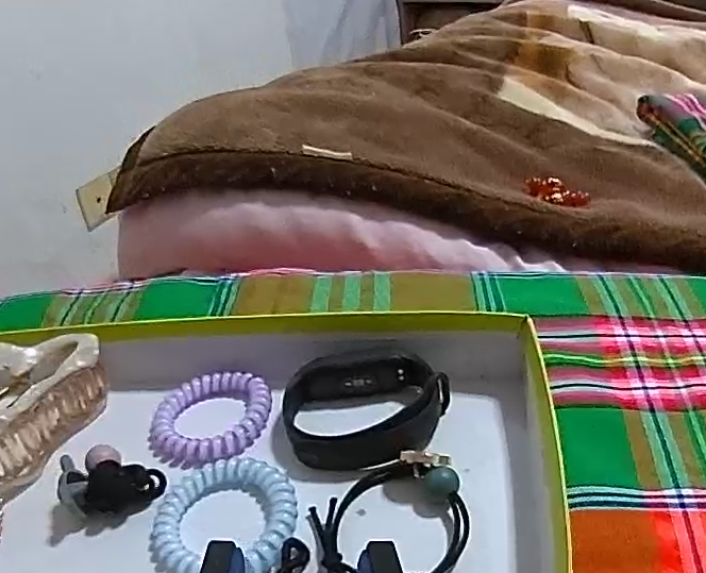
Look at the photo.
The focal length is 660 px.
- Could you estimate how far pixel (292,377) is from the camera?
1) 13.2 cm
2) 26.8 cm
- 2
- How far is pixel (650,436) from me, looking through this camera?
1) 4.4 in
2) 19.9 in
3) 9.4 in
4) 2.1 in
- 3
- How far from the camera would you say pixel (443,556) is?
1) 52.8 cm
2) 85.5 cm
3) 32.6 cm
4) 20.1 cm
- 4
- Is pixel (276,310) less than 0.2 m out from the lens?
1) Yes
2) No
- 2
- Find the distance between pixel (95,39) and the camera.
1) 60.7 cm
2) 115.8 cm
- 2
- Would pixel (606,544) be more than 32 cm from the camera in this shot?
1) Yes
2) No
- 2
